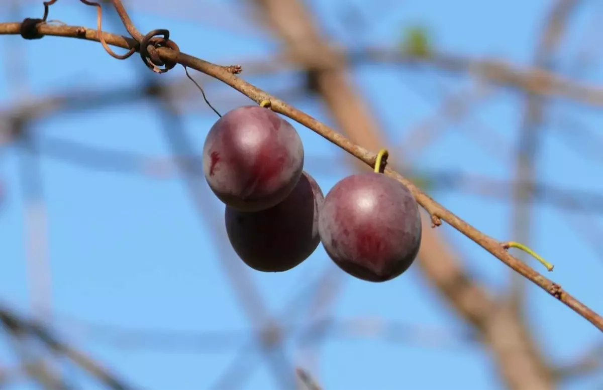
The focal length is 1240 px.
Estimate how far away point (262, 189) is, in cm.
25.1
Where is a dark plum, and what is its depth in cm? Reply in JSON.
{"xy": [370, 226], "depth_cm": 25.0}
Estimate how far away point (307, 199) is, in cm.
27.2
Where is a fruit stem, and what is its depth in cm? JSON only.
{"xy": [528, 252], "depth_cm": 26.0}
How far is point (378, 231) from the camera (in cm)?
25.0
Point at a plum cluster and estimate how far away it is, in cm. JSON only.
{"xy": [300, 204], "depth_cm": 27.1}
